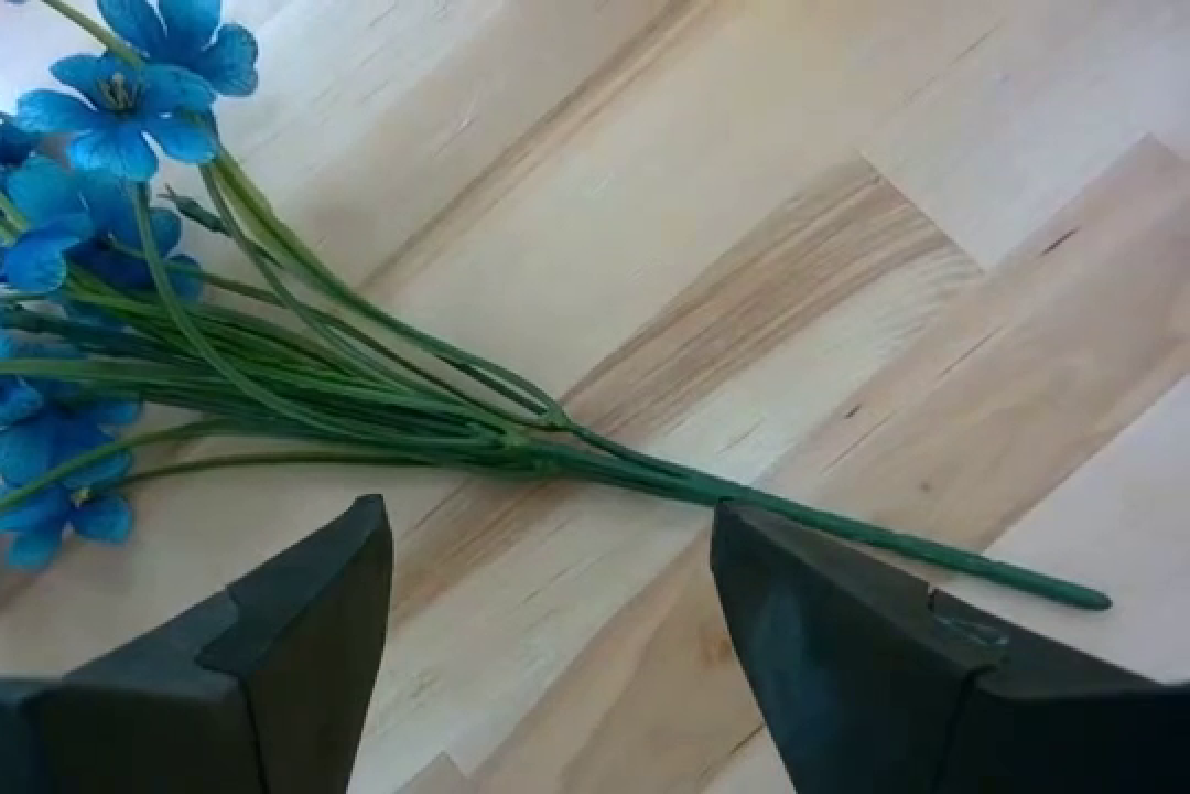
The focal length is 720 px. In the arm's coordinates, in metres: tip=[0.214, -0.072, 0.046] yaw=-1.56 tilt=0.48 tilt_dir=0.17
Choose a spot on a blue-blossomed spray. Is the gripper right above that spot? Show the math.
Blue-blossomed spray: pixel (111, 329)
Spot straight below the gripper: (557, 515)
Offset right in the image ≈ -0.108 m
Offset up in the image ≈ 0.046 m
Image right, in the arm's axes = (cos(yaw), sin(yaw)) = (cos(-1.56), sin(-1.56)) = (0.011, -1.000)
Image up, in the arm's axes = (-sin(yaw), cos(yaw)) = (1.000, 0.011)
Move = offset right × image right + offset up × image up = -0.108 × (0.011, -1.000) + 0.046 × (1.000, 0.011) = (0.045, 0.109) m
Goal = tip + move = (0.214, -0.072) + (0.045, 0.109) = (0.259, 0.037) m
Length of the move = √(0.045² + 0.109²) = 0.118 m
Lined up (within 0.02 m)? 0.118 ≥ 0.02, so no
